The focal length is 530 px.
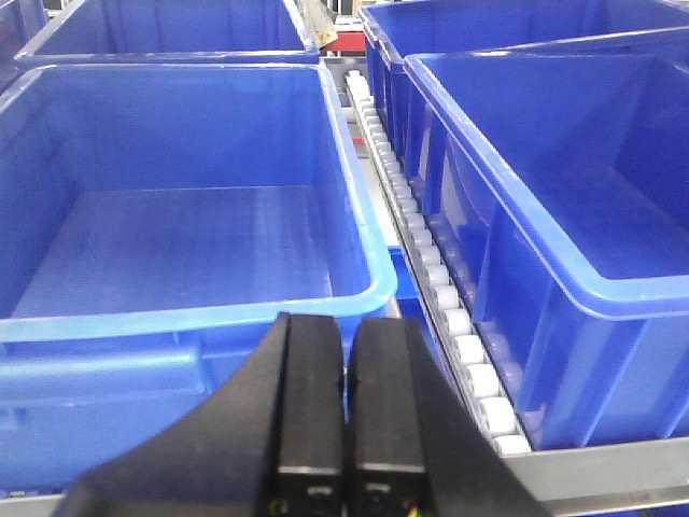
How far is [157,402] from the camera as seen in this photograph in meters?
0.294

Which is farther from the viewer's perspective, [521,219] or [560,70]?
[560,70]

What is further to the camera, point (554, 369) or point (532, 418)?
point (532, 418)

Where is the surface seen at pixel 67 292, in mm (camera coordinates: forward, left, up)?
(512, 252, -56)

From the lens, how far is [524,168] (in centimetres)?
76.2

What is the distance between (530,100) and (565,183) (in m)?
0.126

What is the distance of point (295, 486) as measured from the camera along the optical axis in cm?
7.7

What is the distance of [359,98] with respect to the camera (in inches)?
39.92

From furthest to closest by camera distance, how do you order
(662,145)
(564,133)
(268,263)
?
(564,133), (662,145), (268,263)

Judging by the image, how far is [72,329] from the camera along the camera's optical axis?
0.258 meters

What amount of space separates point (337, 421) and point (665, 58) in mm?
758

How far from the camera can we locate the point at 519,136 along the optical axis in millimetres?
734

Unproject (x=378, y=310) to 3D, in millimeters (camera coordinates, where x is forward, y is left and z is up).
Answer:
(281, -25, -41)

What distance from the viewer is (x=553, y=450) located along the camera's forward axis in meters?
0.372

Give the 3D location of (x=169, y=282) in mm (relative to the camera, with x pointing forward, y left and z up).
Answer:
(529, 160, -48)

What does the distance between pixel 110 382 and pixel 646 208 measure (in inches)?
26.47

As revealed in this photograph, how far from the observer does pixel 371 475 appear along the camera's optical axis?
2.95 inches

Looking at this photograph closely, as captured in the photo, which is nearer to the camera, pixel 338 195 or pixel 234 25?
pixel 338 195

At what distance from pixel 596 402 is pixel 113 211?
529 millimetres

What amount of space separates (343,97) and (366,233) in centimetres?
81.5

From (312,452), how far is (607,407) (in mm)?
350

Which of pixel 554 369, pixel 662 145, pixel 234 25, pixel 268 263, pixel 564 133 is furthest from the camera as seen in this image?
pixel 234 25

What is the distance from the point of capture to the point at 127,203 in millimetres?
643
